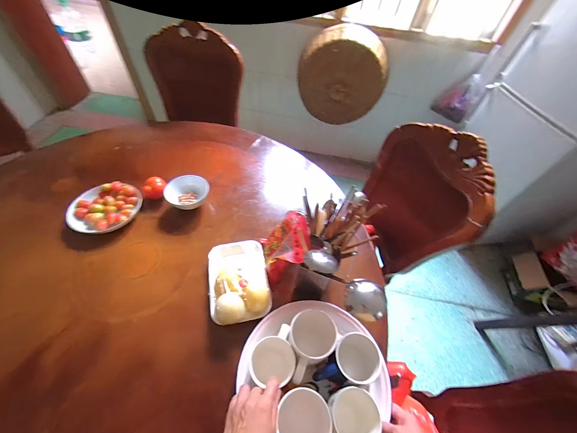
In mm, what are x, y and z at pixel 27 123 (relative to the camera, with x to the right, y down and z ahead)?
(-2024, -719, 1922)

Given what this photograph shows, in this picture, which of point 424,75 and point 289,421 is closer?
point 289,421

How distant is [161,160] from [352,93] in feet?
3.99

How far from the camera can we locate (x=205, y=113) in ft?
4.14

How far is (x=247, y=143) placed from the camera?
964 millimetres

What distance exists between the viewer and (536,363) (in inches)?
51.08

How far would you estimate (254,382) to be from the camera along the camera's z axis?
0.42 meters

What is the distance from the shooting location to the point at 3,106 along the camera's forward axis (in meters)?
1.10

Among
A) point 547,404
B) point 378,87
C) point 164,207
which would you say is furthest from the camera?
point 378,87

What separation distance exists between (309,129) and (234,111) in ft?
2.71

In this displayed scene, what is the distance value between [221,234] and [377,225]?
26.35 inches

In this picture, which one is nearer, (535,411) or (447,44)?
(535,411)

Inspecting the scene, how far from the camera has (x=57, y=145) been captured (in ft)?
2.80

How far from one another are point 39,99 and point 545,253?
3.73 meters

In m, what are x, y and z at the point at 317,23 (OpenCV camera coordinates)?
(0.178, -1.188, 1.521)

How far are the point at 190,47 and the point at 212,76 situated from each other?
137 millimetres

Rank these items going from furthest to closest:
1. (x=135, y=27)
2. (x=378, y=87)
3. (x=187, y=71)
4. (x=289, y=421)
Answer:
(x=135, y=27) > (x=378, y=87) > (x=187, y=71) > (x=289, y=421)

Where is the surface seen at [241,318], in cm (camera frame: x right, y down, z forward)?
(-10.1, 21.8, 53.0)

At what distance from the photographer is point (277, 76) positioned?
1.82 m

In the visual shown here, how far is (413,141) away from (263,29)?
1.43m

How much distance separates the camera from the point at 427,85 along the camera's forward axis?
5.427 feet

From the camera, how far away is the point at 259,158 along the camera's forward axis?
2.940 ft

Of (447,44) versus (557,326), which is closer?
(557,326)
